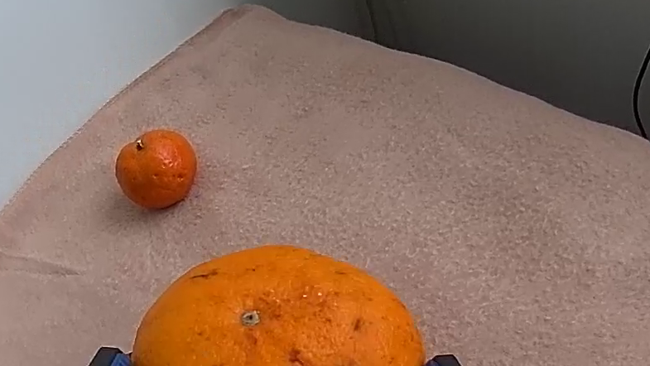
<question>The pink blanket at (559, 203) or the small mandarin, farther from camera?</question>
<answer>small mandarin</answer>
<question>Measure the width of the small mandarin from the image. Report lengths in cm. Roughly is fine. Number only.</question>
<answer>4</answer>
